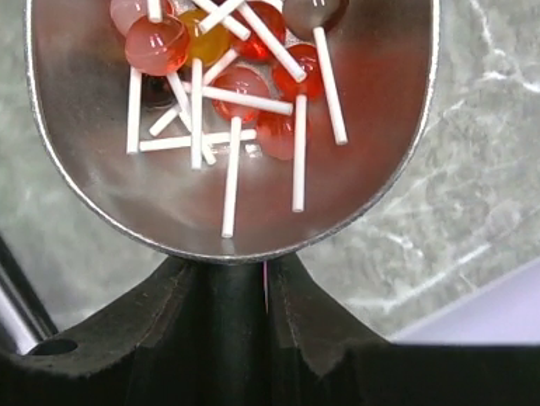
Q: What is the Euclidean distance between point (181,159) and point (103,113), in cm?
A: 2.0 centimeters
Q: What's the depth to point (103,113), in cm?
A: 11.8 centimeters
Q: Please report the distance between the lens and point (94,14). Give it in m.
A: 0.115 meters
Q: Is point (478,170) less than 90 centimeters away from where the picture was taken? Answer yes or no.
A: yes
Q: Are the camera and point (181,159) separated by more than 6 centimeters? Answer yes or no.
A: yes
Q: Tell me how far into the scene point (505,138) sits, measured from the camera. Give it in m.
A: 0.402 meters
